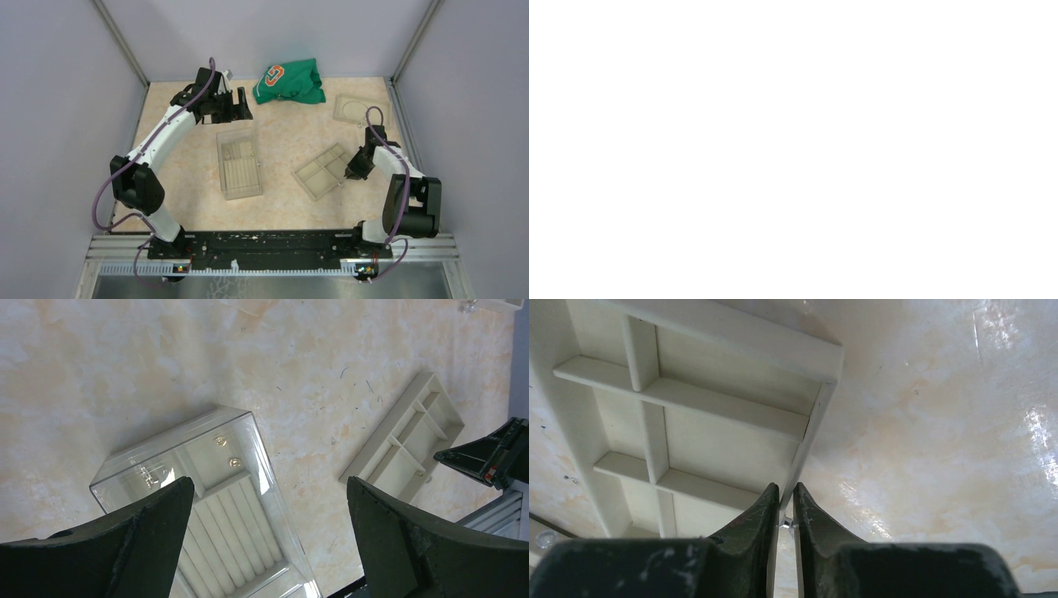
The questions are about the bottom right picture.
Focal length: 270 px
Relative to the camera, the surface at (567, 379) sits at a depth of 14 cm.
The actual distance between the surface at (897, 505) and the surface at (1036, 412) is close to 8 cm.
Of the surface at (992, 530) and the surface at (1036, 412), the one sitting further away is the surface at (992, 530).
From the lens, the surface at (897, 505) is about 17 cm away.
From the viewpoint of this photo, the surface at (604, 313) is 12 cm away.
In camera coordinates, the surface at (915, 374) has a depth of 11 cm.
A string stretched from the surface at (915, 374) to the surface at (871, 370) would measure 2 cm.
